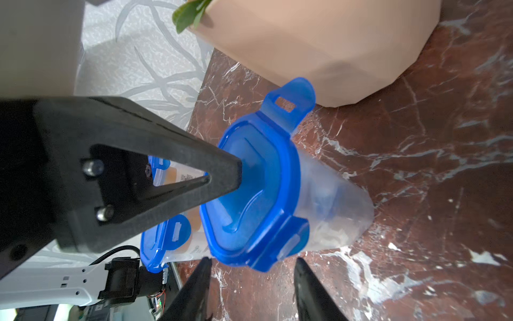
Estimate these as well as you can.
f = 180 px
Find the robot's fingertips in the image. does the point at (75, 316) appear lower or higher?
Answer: The point at (75, 316) is lower in the image.
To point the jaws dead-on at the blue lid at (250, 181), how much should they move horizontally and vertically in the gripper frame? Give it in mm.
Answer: Shift 1 millimetre to the left and 33 millimetres up.
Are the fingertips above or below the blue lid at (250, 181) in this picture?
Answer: In the picture, the fingertips are below the blue lid at (250, 181).
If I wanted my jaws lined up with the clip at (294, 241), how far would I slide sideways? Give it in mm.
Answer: 21 millimetres to the right or so.
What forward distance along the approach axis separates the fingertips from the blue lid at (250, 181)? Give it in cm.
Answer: Roughly 2.4 centimetres.
